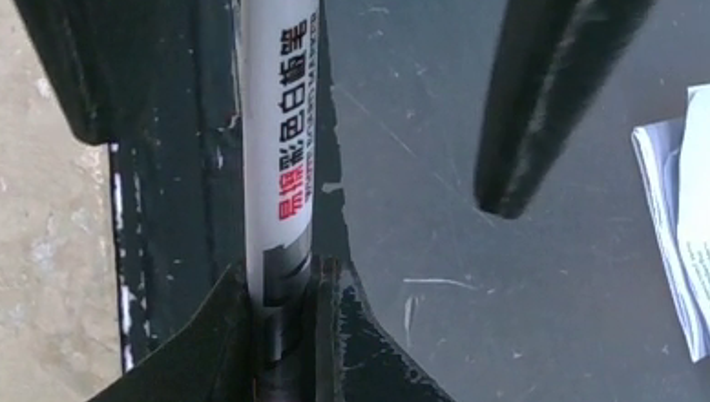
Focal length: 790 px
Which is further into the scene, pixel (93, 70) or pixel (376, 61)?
Pixel (376, 61)
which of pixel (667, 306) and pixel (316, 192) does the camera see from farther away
Pixel (667, 306)
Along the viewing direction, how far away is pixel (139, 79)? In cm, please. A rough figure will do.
10 cm
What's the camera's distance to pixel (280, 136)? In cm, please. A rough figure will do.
11 cm
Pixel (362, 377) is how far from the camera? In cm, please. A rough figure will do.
9 cm
